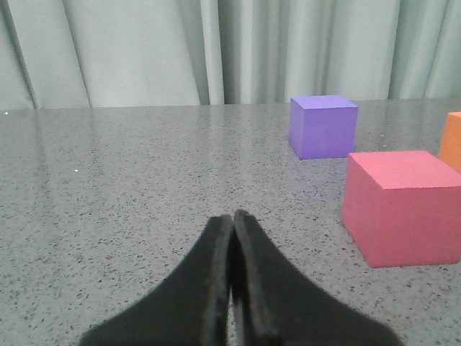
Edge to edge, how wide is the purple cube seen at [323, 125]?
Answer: 8.0 centimetres
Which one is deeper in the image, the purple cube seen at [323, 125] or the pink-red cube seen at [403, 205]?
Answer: the purple cube
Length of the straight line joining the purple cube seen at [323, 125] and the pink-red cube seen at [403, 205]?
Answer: 18.4 centimetres
